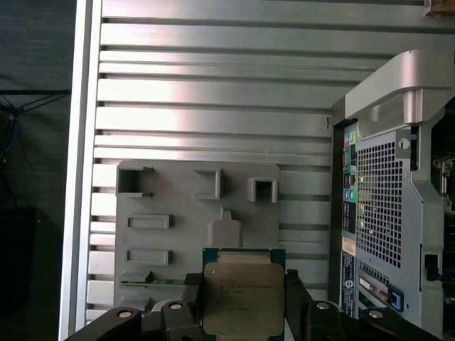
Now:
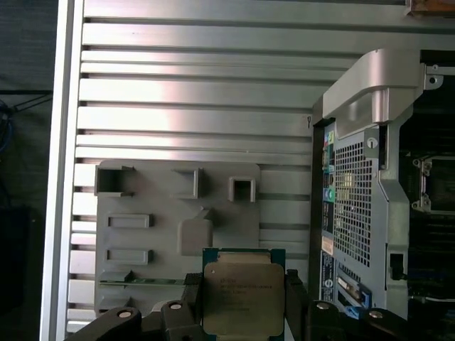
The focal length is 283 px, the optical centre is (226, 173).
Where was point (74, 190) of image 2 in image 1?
[92, 191]
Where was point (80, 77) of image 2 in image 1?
[99, 77]
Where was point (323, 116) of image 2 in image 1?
[346, 116]
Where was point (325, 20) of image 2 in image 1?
[344, 20]
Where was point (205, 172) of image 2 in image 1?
[224, 173]
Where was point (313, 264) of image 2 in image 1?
[333, 265]
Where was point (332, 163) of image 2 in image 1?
[353, 163]
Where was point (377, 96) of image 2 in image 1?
[410, 97]
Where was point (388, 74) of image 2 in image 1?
[422, 75]
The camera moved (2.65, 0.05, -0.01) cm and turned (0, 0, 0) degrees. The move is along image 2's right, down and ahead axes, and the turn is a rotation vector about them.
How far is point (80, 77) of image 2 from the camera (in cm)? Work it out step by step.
Same point in image 1: (99, 77)
Lens distortion: small
Corrected for the turn = (99, 77) rotated by (0, 0, 0) degrees = (99, 77)
Shift in x = 99 - 80 = 19 px
Pixels from centre = 99 - 226 = -127 px
Depth = (focal length * move right - pixels from centre * move ahead) / shift = (283 * 2.65 - (-127) * (-0.01)) / 19 = (749.95 - 1.27) / 19 = 748.68 / 19 = 39.4 cm
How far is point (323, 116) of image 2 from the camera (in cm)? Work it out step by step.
Same point in image 1: (346, 116)
Lens distortion: small
Corrected for the turn = (346, 116) rotated by (0, 0, 0) degrees = (346, 116)
Shift in x = 346 - 323 = 23 px
Pixels from centre = 346 - 226 = 120 px
Depth = (focal length * move right - pixels from centre * move ahead) / shift = (283 * 2.65 - 120 * (-0.01)) / 23 = (749.95 - (-1.2)) / 23 = 751.15 / 23 = 32.7 cm
